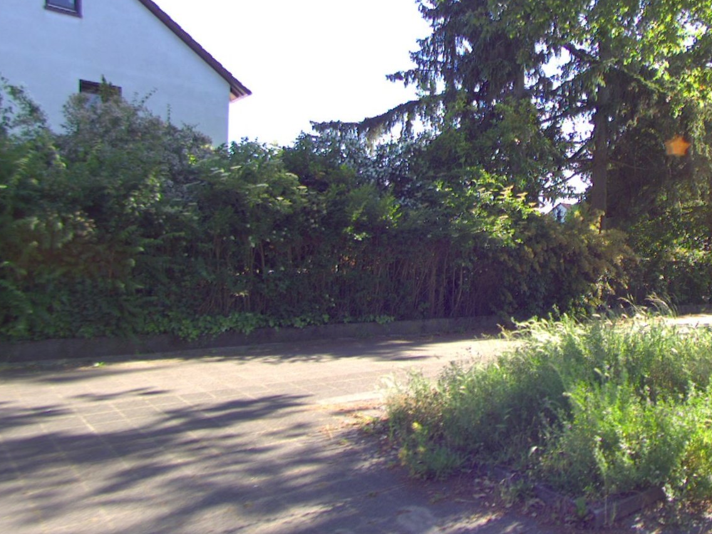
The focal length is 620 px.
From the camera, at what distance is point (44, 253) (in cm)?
807

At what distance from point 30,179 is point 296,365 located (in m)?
3.80

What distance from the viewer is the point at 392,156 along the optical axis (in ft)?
40.4

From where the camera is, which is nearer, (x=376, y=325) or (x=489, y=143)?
(x=376, y=325)

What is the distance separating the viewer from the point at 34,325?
7903 millimetres

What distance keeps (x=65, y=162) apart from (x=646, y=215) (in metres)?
18.1

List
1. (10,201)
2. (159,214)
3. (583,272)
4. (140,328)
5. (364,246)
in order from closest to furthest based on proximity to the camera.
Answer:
(10,201)
(140,328)
(159,214)
(364,246)
(583,272)

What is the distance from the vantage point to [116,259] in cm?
850

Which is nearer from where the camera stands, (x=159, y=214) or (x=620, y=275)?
(x=159, y=214)

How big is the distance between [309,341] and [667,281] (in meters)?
11.1

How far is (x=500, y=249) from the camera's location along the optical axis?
12.1 meters

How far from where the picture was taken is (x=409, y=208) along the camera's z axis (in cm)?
1143

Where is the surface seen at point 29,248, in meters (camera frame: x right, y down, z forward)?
(-3.68, -0.19, 7.53)

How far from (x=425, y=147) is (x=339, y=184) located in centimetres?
279

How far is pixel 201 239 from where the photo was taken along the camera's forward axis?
30.3 feet

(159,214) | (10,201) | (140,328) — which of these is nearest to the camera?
(10,201)

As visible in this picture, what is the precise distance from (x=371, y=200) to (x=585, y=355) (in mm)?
6327

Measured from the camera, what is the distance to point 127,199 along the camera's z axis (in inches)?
320

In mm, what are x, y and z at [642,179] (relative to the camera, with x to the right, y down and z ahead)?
(10203, -2986, 21191)

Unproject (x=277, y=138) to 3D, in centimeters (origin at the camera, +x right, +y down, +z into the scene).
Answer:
(-114, -181, 933)

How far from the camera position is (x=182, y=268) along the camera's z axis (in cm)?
950

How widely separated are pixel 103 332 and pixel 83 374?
124 centimetres

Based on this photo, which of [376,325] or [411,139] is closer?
[376,325]
